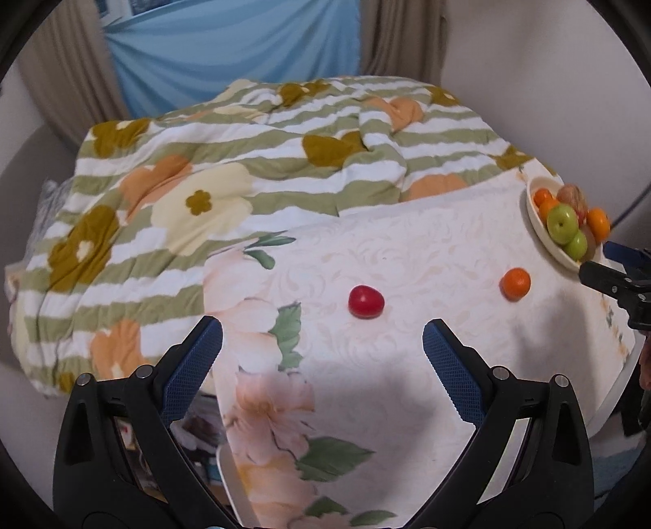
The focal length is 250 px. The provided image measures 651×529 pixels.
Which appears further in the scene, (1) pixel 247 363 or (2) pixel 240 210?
(2) pixel 240 210

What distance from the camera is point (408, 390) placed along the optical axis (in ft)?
0.652

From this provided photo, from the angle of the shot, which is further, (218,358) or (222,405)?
(218,358)

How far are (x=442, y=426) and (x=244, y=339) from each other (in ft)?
0.709

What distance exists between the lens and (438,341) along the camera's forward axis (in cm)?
9.2

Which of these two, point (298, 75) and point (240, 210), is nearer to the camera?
point (240, 210)

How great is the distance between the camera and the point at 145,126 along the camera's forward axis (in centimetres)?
59.9

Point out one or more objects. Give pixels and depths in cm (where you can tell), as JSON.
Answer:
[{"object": "bowl", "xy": [545, 240]}, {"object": "floral tablecloth", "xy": [407, 387], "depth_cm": 20.1}]

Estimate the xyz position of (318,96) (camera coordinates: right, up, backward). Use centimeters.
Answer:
(-2.3, 59.7, -85.4)

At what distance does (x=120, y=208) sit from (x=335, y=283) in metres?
0.706

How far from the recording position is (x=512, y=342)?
21.0 cm

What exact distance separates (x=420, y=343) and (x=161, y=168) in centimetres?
74.7

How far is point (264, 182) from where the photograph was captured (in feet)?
1.987

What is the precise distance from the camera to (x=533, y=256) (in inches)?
10.45

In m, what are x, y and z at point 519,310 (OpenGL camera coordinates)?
(0.235, -0.074, -0.228)

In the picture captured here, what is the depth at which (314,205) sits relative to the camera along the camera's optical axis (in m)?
0.554

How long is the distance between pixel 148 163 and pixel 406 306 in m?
0.753

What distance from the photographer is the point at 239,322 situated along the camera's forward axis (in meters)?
0.241
